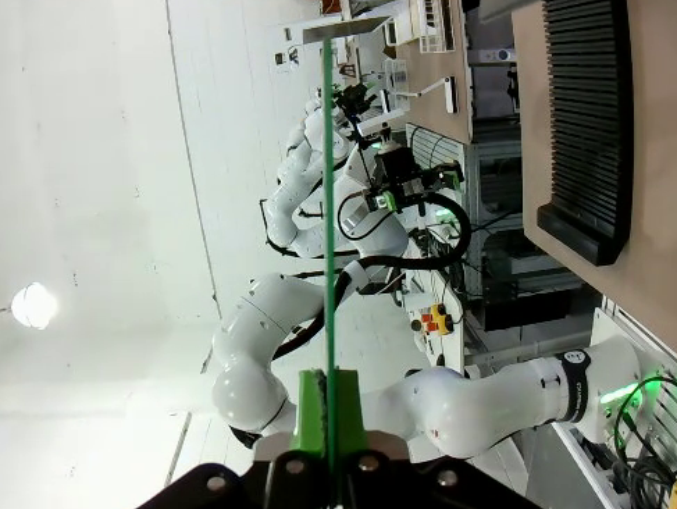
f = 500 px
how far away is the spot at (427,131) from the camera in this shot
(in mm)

About 2259 mm

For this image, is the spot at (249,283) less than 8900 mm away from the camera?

Yes

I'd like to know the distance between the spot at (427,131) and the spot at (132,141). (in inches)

About 142.8 in

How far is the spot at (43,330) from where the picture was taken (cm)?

About 534.5 cm

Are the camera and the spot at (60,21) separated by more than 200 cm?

Yes

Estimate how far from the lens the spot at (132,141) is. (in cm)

About 478.2 cm

